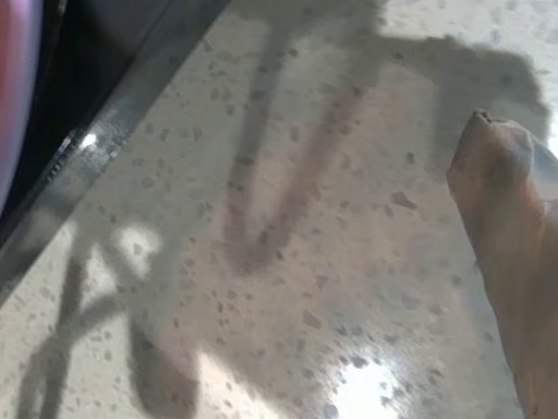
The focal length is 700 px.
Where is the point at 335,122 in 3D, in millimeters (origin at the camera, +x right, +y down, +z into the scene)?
(12, -20, 168)

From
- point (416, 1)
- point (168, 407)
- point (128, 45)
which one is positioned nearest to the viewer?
point (128, 45)

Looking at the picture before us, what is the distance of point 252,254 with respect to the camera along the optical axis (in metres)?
0.181

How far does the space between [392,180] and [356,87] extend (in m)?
0.023

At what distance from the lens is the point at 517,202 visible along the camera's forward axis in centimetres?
11.8

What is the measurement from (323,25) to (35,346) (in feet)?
0.410

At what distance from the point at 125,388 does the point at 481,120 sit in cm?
12.5

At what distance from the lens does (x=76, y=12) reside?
4.77 inches

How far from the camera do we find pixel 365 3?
0.518ft

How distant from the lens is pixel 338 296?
0.178 metres

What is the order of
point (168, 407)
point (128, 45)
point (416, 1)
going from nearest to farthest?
point (128, 45) < point (416, 1) < point (168, 407)

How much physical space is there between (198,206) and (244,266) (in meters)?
0.019

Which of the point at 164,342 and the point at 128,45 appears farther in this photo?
the point at 164,342

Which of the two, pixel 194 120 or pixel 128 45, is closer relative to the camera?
pixel 128 45

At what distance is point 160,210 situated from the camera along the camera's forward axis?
0.184 m

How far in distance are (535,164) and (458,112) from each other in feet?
0.138

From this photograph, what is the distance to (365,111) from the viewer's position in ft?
0.541

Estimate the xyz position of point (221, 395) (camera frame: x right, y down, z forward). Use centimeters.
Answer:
(-1.6, 5.0, 19.3)

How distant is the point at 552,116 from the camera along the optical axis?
0.505 ft

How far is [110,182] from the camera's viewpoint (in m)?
0.184

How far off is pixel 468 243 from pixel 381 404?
46 millimetres

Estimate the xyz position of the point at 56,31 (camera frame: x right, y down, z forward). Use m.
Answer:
(-0.041, -0.033, 0.123)

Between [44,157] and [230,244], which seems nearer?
[44,157]
